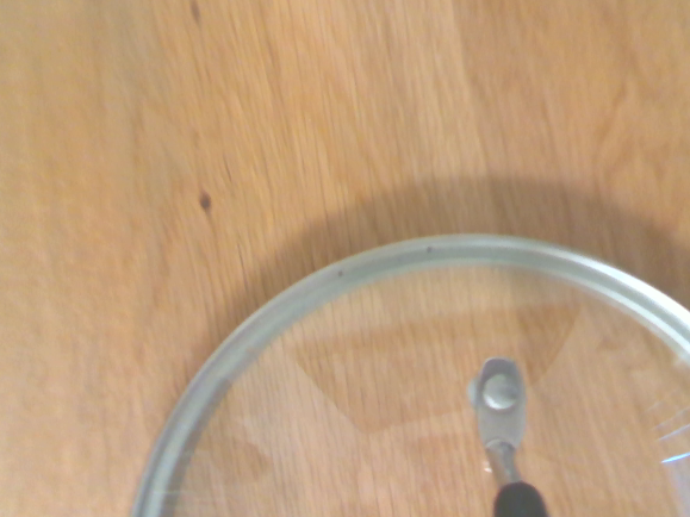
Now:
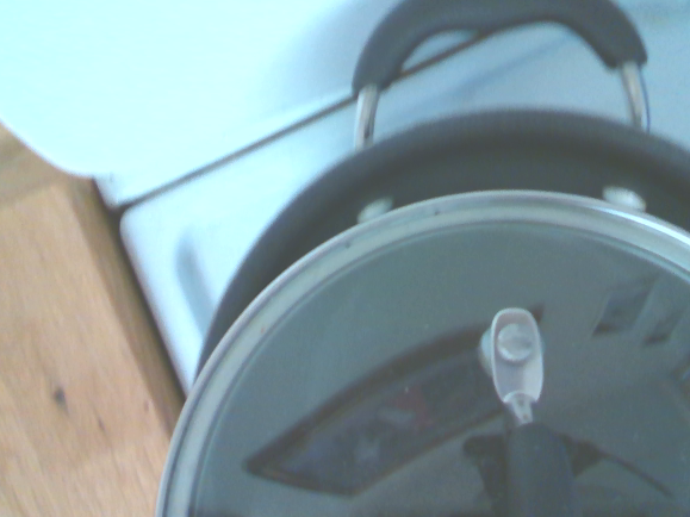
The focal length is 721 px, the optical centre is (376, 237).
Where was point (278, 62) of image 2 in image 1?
out of view
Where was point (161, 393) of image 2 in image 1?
out of view
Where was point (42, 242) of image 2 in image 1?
out of view
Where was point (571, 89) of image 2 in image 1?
out of view
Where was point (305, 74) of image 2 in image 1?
out of view
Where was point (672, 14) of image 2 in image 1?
out of view
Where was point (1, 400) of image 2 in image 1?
out of view
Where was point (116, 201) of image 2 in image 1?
out of view
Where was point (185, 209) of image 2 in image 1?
out of view
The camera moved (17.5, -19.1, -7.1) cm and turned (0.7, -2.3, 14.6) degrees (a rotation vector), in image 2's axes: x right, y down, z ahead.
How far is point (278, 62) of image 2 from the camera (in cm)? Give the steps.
Match in image 1: out of view, so can't triangulate
Estimated depth ≈ 26.3 cm
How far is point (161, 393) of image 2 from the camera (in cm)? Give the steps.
Match in image 1: out of view, so can't triangulate
Estimated depth ≈ 28.4 cm
